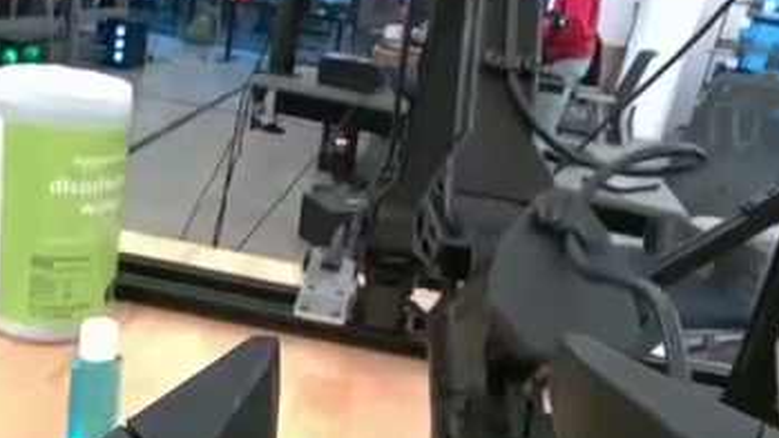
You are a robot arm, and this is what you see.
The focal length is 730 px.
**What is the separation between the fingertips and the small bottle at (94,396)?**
It measures 0.405 metres.

